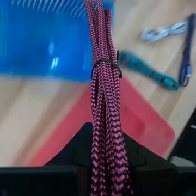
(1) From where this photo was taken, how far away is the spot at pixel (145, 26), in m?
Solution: Approximately 0.354 m.
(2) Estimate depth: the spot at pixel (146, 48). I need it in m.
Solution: Roughly 0.363 m from the viewpoint.
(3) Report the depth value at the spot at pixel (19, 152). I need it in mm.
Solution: Roughly 281 mm from the viewpoint.
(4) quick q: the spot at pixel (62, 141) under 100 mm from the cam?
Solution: no
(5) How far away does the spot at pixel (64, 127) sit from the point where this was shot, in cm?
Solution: Maybe 30.9 cm.
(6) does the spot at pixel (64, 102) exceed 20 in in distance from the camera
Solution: no
